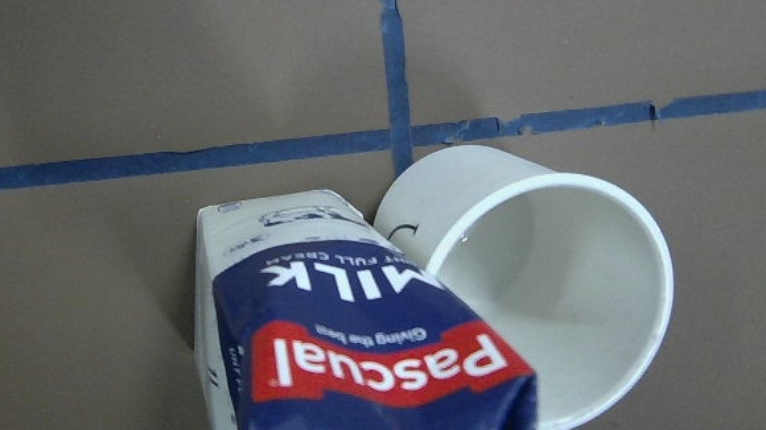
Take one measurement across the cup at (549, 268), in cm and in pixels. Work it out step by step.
Actual size: about 11.5 cm
Edges: (455, 147), (636, 380)
Size in pixels = sqrt((636 - 455)^2 + (380 - 147)^2) = 295 px
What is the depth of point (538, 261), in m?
0.278
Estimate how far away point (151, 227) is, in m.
0.273
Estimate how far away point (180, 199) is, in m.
0.273
